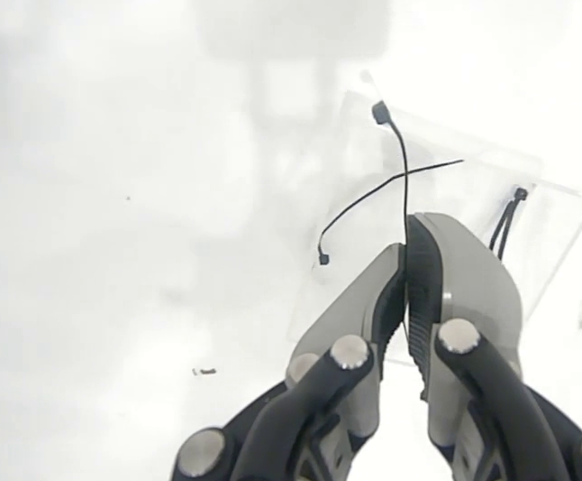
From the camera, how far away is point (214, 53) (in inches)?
6.60

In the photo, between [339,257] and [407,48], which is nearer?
[407,48]

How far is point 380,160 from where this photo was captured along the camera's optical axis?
6.74 inches

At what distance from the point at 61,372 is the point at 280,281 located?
0.129 m

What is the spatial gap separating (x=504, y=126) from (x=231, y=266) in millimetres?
142

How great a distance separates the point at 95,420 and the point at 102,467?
39 mm

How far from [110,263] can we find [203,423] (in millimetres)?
109

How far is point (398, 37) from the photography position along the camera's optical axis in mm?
150

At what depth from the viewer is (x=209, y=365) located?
238 mm

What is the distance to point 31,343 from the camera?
0.810ft

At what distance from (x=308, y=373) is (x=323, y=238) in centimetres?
11.0

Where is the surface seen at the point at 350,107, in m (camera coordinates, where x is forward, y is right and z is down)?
(0.165, 0.026, -0.055)

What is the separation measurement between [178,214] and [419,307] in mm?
129

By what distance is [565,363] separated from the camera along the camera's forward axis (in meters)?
0.198

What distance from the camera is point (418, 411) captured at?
0.231 metres

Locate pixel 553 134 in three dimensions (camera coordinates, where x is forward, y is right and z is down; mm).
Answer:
(150, 113, -46)

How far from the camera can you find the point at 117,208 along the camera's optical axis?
0.205 metres

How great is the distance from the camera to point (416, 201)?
17.6 centimetres

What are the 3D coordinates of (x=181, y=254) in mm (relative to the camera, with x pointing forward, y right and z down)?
(210, -47, 7)

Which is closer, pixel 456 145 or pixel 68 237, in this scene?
pixel 456 145

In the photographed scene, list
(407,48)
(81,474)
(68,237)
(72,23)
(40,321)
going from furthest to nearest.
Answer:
(81,474)
(40,321)
(68,237)
(72,23)
(407,48)

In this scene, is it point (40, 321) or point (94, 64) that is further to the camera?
point (40, 321)

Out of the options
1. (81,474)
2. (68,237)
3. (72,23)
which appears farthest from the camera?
(81,474)
